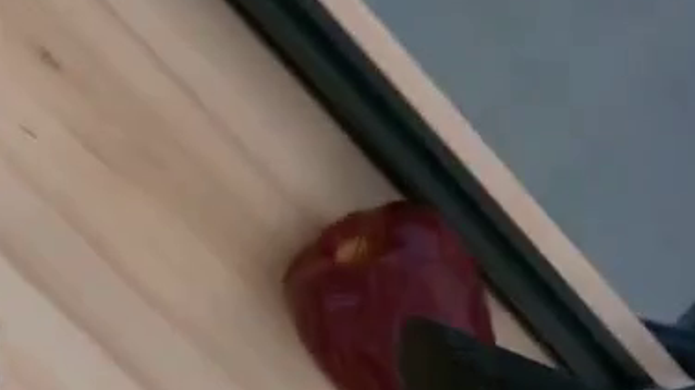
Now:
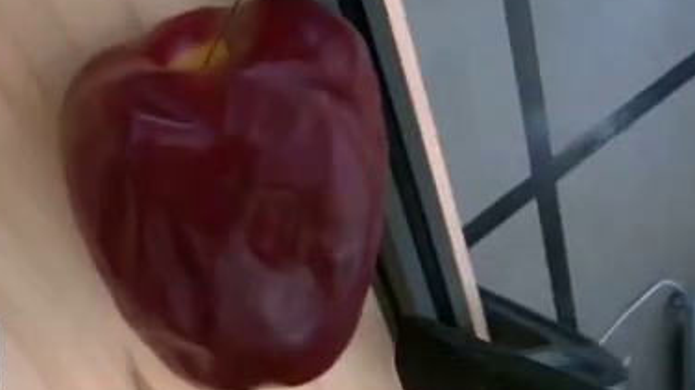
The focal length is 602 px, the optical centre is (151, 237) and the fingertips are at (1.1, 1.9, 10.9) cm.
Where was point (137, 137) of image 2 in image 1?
[326, 305]
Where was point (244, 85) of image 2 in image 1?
[380, 267]
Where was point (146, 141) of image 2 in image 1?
[331, 306]
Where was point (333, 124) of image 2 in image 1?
[432, 281]
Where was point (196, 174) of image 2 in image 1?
[362, 319]
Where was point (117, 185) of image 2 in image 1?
[324, 331]
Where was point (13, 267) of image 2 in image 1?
[273, 377]
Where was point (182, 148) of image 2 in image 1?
[351, 307]
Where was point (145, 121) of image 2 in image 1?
[328, 296]
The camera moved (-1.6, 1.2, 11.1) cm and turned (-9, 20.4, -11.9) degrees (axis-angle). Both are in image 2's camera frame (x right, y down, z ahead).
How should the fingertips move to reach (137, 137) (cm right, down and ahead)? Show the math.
Same point in image 1: (326, 305)
Lens distortion: small
Without the rotation = (326, 305) rotated by (9, -20.4, 11.9) degrees = (100, 220)
Parallax in y = 220 - 137 = 83 px
Pixels from centre = 220 - 237 = -17 px
Depth = (focal length · move down - pixels from centre · move ahead) / parallax = (602 · 1.2 - (-17) · 11.1) / 83 = (722.4 - (-188.7)) / 83 = 911.1 / 83 = 11.0 cm
Right of the camera = (x - centre x) · depth / focal length = (137 - 151) · 11.0 / 602 = -0.3 cm
Down from the camera = (y - centre y) · depth / focal length = (137 - 237) · 11.0 / 602 = -1.8 cm
Offset = (right, down, depth) - fingertips = (-0.3, -1.8, 11.0) - (1.1, 1.9, 10.9) = (-1.4, -3.7, 0.1) cm
Between the fingers? no
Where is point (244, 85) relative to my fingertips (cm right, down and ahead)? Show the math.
Same point in image 1: (380, 267)
Lens distortion: small
Without the rotation = (380, 267) rotated by (9, -20.4, 11.9) degrees = (156, 195)
Parallax in y = 195 - 85 = 110 px
Pixels from centre = 195 - 237 = -42 px
Depth = (focal length · move down - pixels from centre · move ahead) / parallax = (602 · 1.2 - (-42) · 11.1) / 110 = (722.4 - (-466.2)) / 110 = 1188.6 / 110 = 10.8 cm
Right of the camera = (x - centre x) · depth / focal length = (244 - 151) · 10.8 / 602 = 1.7 cm
Down from the camera = (y - centre y) · depth / focal length = (85 - 237) · 10.8 / 602 = -2.7 cm
Offset = (right, down, depth) - fingertips = (1.7, -2.7, 10.8) - (1.1, 1.9, 10.9) = (0.6, -4.6, -0.1) cm
Between the fingers? no
